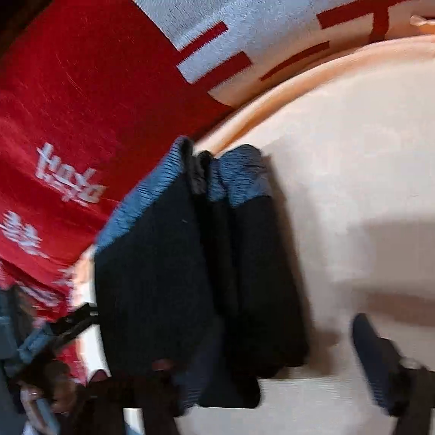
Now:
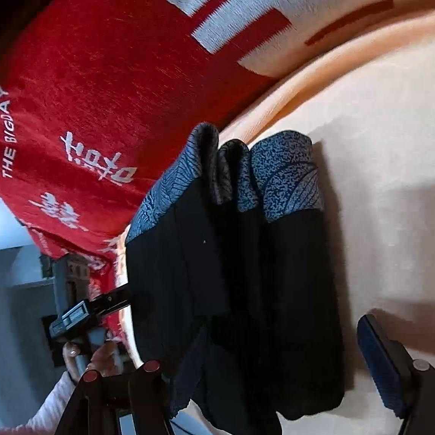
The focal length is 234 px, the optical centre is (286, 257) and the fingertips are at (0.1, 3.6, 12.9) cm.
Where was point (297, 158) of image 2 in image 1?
[254, 163]
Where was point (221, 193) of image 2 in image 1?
[197, 187]
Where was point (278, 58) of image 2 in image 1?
[238, 90]
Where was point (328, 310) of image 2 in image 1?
[285, 275]
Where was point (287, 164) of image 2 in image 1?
[246, 167]
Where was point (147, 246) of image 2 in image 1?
[118, 254]
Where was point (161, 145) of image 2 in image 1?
[133, 163]
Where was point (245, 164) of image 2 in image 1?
[214, 168]
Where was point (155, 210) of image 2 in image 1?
[129, 215]
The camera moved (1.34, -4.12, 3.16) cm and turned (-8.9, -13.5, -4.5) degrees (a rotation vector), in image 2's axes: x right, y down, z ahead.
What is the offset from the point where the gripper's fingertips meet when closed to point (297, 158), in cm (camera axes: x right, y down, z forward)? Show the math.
Same point in image 1: (254, 163)
Lens distortion: small
With the camera's turn undone = (254, 163) rotated by (8.9, 13.5, 4.5) degrees = (319, 117)
Shift in y = 117 - 158 = -41 px
Pixels from centre = 117 - 257 = -140 px
Depth = (focal length * move down - pixels from centre * move ahead) / shift = (234 * (-4.12) - (-140) * 3.16) / (-41) = (-964.08 - (-442.4)) / (-41) = -521.68 / (-41) = 12.7 cm
Right of the camera ~ 0.6 cm
Down from the camera ~ -5.7 cm
From the fingertips = (right, down, depth) - fingertips = (0.6, -5.7, 12.7) - (0.1, 3.6, 12.9) = (0.5, -9.3, -0.2) cm
If I closed now, would that point be between the fingertips? no
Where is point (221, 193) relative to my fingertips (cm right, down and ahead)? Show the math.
Same point in image 1: (197, 187)
Lens distortion: too large to triangulate
Depth by eye ~ 11.4 cm
Right of the camera ~ -3.4 cm
Down from the camera ~ -3.3 cm
From the fingertips = (right, down, depth) - fingertips = (-3.4, -3.3, 11.4) - (0.1, 3.6, 12.9) = (-3.5, -6.9, -1.5) cm
If I closed now, would that point be between the fingertips? no
